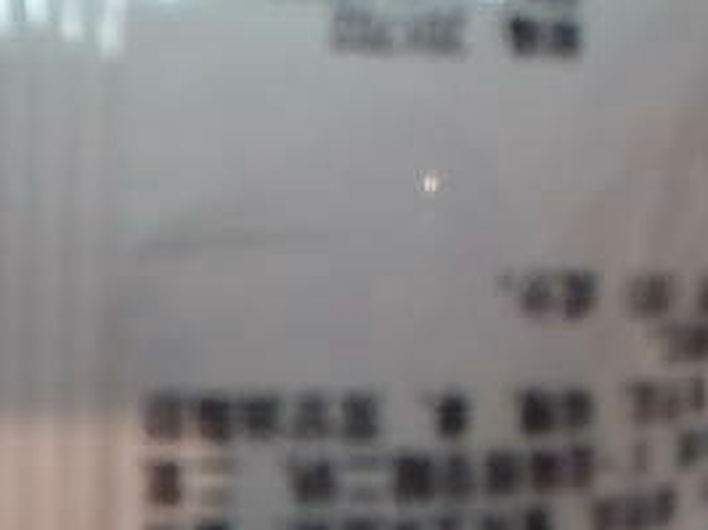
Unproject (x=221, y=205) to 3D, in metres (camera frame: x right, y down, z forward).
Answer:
(-0.006, -0.003, 0.058)

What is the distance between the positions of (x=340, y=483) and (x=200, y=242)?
1.4cm

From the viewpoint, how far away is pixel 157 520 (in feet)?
0.197

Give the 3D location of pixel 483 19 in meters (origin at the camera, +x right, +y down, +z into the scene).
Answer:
(0.006, -0.012, 0.059)

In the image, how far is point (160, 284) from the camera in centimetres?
5.8

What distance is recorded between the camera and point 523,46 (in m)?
0.059

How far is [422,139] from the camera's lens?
5.8 cm

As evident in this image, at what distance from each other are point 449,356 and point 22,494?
0.071 feet

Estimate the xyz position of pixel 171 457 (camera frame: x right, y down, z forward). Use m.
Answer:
(-0.009, 0.009, 0.059)

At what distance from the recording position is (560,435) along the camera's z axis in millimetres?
63

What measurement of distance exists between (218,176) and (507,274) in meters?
0.015

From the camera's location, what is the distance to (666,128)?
62 millimetres

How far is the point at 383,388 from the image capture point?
6.0 cm

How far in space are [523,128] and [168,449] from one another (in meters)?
0.023

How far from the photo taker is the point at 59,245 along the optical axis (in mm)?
58

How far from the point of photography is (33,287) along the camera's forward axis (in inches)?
2.31
